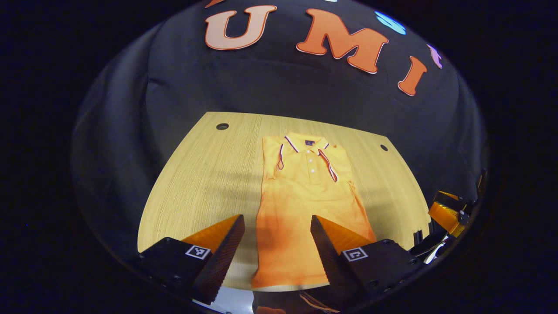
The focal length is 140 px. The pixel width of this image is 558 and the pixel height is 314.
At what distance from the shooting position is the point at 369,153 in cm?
55.6

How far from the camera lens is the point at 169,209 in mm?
281

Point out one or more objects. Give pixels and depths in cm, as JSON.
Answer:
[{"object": "shirt", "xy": [305, 192], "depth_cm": 37.5}, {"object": "table", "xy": [196, 174], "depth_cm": 38.8}]

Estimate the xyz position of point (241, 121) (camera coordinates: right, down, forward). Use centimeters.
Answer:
(-17.8, -20.5, 64.8)

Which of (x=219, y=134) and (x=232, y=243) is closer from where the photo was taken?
(x=232, y=243)

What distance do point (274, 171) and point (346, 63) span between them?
578mm

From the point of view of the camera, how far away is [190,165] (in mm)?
410

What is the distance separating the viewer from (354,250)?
0.061 meters

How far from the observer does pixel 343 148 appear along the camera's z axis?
0.549m

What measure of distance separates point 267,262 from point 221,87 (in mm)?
742

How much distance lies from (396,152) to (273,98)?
75.8 cm

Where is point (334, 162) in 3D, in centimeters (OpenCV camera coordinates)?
(20.3, 1.6, 47.6)

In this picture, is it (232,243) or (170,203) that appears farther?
(170,203)

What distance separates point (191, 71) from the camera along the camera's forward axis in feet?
1.416

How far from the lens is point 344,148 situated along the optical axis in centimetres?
56.0

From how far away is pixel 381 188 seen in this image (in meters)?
0.402

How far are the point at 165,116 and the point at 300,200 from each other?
0.774 metres

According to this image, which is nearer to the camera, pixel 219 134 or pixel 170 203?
pixel 170 203
